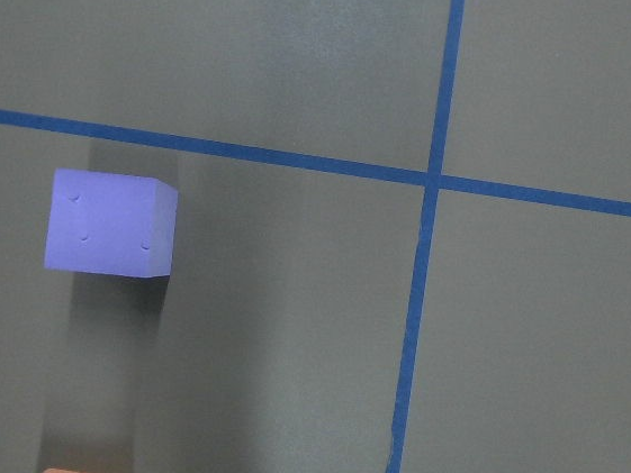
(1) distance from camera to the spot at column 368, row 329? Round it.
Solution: It's about 37cm away.
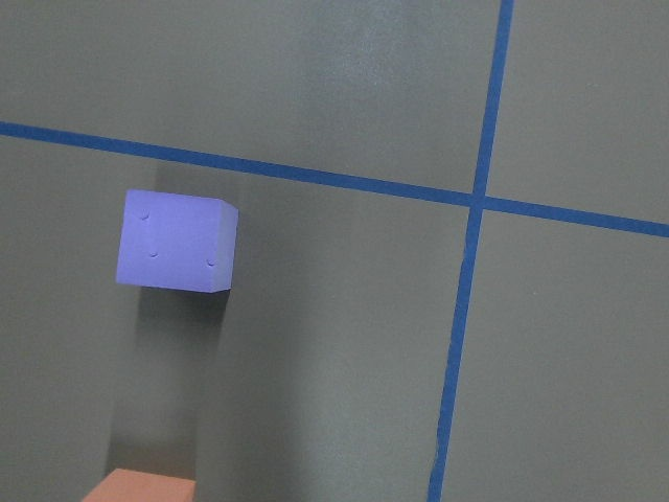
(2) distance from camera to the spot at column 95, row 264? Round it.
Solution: It's about 37cm away.
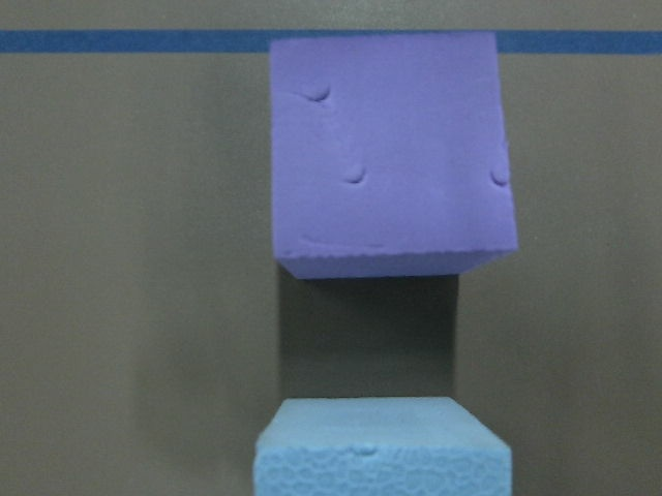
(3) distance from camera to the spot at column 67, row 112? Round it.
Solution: It's about 19cm away.
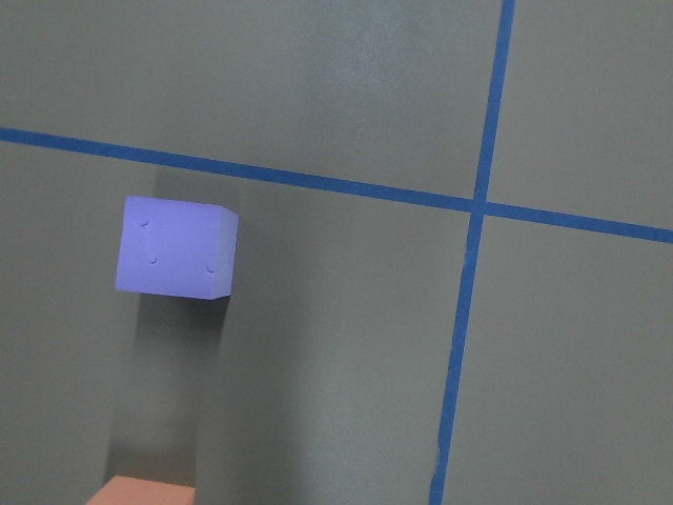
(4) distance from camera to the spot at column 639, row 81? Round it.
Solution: It's about 38cm away.
